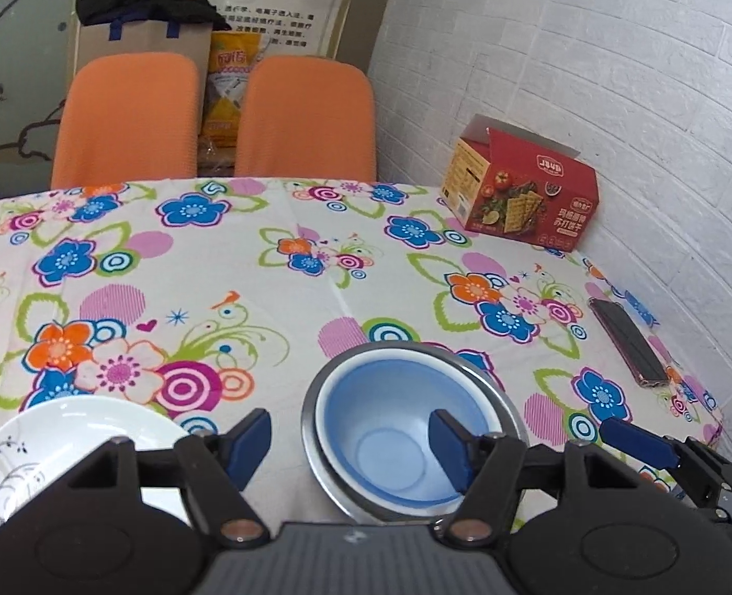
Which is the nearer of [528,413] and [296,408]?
[296,408]

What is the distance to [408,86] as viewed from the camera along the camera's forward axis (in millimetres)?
1079

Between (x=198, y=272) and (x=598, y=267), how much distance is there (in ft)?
2.009

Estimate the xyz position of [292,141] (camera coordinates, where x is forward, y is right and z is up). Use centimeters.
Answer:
(92.6, -18.4, 40.1)

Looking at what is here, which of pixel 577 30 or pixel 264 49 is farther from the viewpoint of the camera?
pixel 264 49

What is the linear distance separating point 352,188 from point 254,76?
1.698 feet

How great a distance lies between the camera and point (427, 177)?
1.041 metres

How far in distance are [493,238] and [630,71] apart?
0.412 metres

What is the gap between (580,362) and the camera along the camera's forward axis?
1.265ft

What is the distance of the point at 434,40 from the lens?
0.939 metres

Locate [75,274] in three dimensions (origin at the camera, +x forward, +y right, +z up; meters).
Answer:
(0.300, -0.280, 0.027)

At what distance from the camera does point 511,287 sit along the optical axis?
0.470 meters

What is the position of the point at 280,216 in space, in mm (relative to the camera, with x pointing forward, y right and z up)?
(462, -104, 99)

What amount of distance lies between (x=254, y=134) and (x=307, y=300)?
69.4cm

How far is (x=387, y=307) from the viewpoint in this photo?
0.375m

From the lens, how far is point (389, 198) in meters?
0.586

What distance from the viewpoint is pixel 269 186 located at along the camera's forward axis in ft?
1.728

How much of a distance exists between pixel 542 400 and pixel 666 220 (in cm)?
40.4

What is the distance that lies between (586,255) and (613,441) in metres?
0.499

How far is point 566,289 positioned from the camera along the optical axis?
0.512m

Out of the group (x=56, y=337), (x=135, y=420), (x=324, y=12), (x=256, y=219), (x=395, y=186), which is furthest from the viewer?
(x=324, y=12)

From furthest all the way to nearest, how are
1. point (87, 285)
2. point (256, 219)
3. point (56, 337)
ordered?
point (256, 219), point (87, 285), point (56, 337)

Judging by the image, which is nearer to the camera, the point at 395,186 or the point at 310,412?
the point at 310,412
